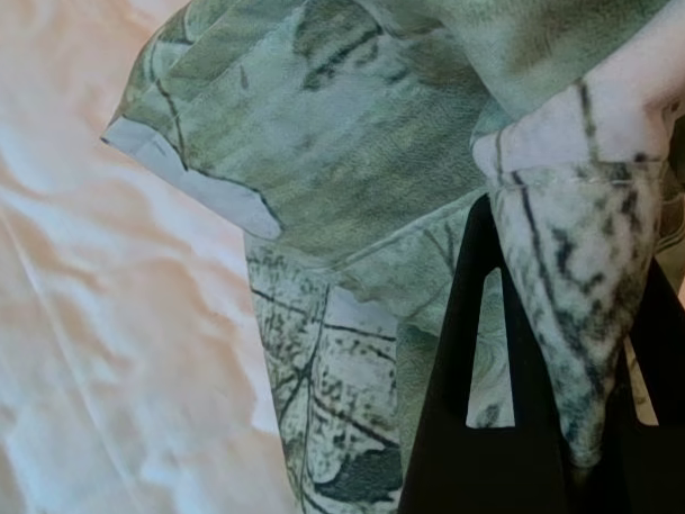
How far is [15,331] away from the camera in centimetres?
46.2

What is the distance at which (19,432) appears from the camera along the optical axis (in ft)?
1.42

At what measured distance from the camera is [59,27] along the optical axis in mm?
576

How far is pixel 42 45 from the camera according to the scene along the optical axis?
56.7 centimetres

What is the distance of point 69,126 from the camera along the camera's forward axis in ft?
1.76

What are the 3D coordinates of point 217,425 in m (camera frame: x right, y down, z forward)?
(-0.070, 0.097, 0.442)

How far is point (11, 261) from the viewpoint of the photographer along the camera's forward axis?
48.3 centimetres

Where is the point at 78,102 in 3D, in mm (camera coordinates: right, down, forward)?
(-182, -110, 547)

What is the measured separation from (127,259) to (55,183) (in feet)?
0.24

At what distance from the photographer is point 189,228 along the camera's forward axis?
0.51m

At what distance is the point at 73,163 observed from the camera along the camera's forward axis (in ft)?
1.71

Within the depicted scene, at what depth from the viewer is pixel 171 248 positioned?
498mm

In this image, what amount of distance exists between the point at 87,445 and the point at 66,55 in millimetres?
290

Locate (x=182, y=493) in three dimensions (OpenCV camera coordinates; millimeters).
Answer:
(-85, 129, 423)
